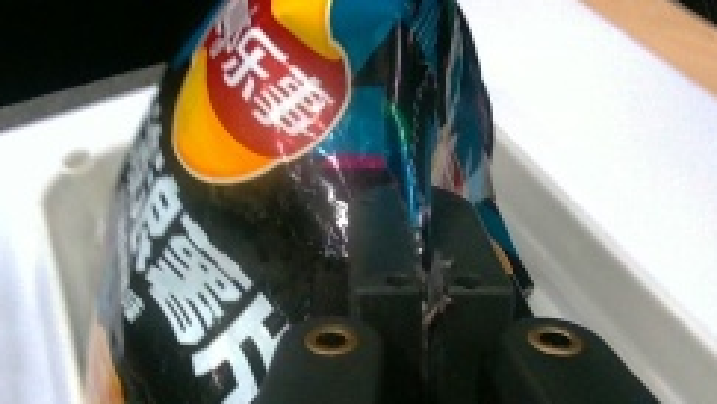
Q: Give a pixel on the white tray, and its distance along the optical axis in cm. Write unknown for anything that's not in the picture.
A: x=66, y=228, 29 cm
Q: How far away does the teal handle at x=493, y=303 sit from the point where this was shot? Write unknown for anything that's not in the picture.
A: unknown
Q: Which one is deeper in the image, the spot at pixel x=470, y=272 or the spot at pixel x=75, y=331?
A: The spot at pixel x=75, y=331, by depth.
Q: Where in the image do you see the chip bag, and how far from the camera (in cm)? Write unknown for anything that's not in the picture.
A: x=293, y=169, 11 cm
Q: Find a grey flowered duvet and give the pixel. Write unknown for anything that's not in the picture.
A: unknown
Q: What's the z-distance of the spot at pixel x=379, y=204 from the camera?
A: 10 cm, roughly.
